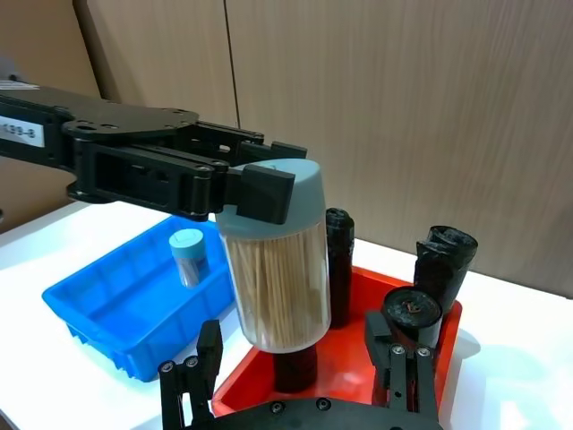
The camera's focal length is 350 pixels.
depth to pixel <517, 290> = 20 in
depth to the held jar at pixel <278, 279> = 6 in
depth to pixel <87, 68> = 31 in
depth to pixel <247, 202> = 5 in
